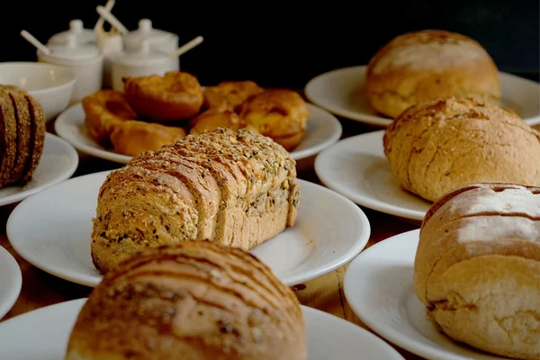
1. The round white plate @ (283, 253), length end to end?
33 cm
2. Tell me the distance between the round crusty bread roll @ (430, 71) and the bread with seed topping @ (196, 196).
47 cm
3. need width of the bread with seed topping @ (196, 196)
9 cm
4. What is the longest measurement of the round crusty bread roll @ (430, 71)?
15 cm
